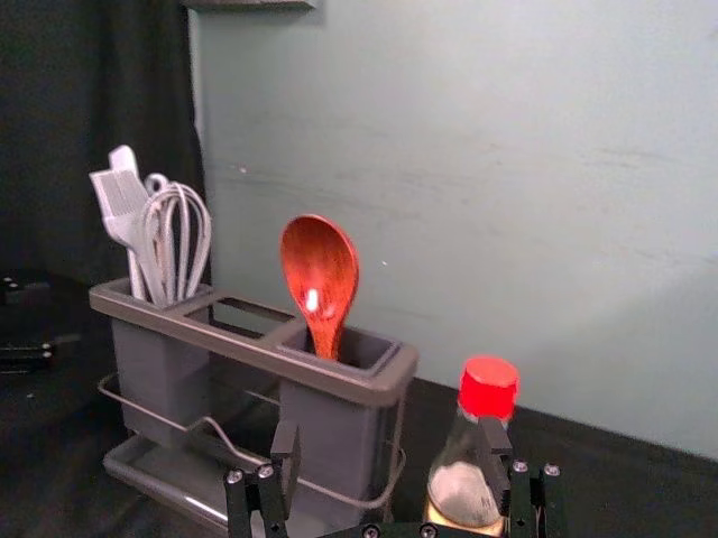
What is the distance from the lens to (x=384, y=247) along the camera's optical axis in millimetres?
843

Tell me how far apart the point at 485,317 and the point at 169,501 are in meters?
0.614

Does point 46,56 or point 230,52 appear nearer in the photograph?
point 46,56

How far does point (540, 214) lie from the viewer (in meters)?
0.723

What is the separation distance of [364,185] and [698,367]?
63.1cm

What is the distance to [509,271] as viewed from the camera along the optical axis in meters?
0.768

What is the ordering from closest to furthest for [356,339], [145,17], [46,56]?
[356,339], [46,56], [145,17]

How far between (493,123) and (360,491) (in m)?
0.620

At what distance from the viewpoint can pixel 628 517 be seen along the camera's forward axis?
0.368 metres

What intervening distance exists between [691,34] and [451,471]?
2.229ft

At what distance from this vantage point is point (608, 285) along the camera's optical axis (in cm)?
71.5

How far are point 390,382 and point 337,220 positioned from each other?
0.648 m

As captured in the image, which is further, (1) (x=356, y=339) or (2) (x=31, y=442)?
(2) (x=31, y=442)

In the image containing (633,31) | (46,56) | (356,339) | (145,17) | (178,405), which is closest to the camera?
(356,339)

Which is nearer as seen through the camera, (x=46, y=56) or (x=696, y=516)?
(x=696, y=516)

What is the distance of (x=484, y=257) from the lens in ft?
2.552

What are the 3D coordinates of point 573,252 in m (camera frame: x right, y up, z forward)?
(0.353, 0.028, 0.720)

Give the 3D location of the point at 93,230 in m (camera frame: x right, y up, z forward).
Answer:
(-0.505, 0.076, 0.837)

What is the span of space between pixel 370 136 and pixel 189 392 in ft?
1.910

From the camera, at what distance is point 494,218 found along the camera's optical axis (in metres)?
0.752

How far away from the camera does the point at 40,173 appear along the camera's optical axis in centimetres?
73.9

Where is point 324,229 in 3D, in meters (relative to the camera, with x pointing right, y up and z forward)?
(-0.021, 0.025, 0.273)

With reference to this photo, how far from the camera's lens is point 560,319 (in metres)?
0.760
